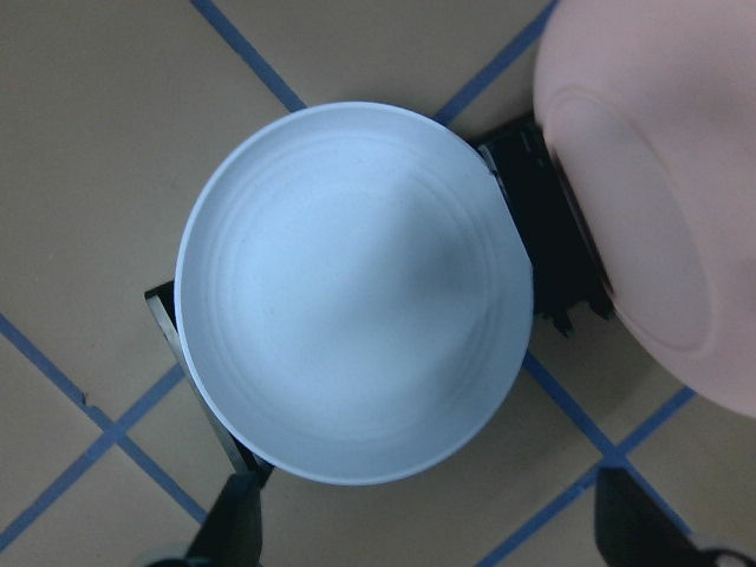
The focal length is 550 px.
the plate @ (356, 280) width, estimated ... 18.7 cm
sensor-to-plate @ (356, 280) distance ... 31.2 cm
